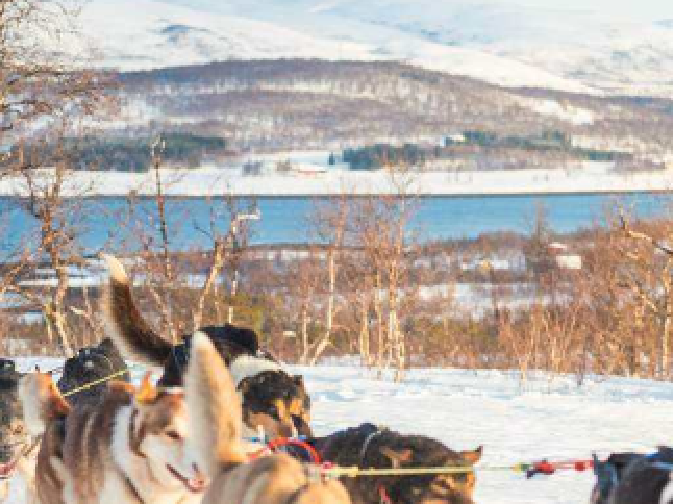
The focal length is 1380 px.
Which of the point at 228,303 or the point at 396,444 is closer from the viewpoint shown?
the point at 396,444

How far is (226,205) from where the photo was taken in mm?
17721

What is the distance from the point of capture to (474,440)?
9126 millimetres

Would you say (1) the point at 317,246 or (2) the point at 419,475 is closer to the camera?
(2) the point at 419,475

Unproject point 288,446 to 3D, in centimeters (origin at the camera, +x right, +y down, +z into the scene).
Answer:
(-19, 76, 533)

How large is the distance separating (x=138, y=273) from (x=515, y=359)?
5.12 meters

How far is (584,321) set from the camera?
22.6 metres

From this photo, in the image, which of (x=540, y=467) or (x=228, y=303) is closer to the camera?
(x=540, y=467)

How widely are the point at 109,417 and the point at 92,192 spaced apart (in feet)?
43.4

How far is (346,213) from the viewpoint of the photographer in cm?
1870

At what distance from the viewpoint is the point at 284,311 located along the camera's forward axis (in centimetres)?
2500

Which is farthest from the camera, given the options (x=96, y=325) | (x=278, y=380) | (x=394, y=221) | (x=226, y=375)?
(x=394, y=221)

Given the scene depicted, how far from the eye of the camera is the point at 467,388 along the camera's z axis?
13.3 metres

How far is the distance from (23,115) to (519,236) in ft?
138

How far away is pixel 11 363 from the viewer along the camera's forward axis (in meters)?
5.84

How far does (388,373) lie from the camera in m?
15.0

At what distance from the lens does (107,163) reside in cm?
1944

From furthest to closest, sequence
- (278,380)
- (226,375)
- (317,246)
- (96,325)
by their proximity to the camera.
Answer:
(317,246)
(96,325)
(278,380)
(226,375)

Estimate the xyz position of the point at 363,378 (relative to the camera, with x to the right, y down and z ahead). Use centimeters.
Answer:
(27, 126, 1374)

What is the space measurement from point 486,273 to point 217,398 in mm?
35617

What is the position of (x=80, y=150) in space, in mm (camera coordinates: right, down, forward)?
(-3347, -1324, 17916)

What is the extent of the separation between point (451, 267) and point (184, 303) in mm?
17517

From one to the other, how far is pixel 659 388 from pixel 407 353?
9.62 metres
